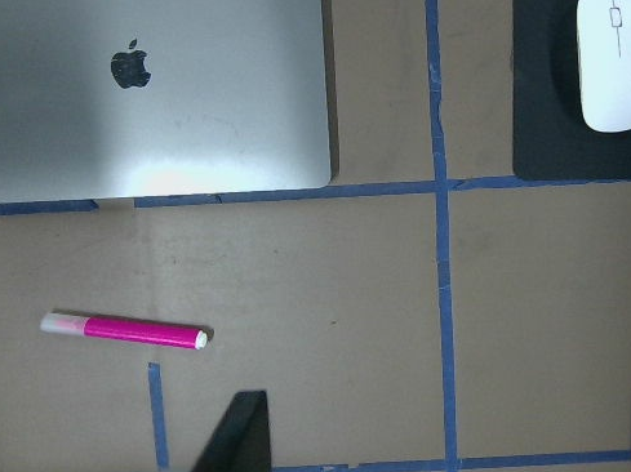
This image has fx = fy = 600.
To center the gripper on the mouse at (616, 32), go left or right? right
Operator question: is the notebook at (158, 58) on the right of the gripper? no
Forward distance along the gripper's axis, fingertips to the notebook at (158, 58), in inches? 12.8in
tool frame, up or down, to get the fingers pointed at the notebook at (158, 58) up
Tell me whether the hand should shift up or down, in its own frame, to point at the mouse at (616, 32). up
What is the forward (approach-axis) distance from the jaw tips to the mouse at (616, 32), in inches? 12.1in
